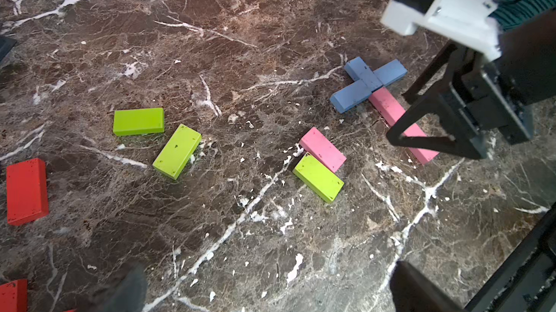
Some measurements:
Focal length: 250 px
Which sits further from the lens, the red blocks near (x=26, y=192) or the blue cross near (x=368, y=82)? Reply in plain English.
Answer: Checking the blue cross near (x=368, y=82) against the red blocks near (x=26, y=192), the farther from the camera turns out to be the blue cross.
